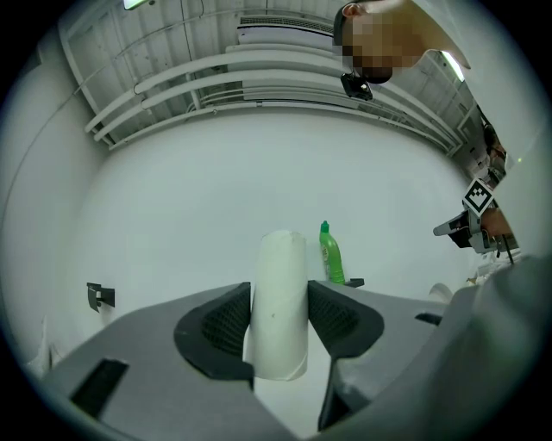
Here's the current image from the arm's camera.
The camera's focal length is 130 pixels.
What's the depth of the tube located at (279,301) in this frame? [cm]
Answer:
9.7 centimetres.
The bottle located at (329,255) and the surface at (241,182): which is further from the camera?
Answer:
The surface at (241,182) sits farther back.
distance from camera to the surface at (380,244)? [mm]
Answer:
The depth is 511 millimetres.
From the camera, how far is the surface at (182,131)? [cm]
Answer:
Looks like 88.8 centimetres.
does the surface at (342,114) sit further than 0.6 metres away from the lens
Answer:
Yes
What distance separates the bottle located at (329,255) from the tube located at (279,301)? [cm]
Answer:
Straight line: 36.7 centimetres.
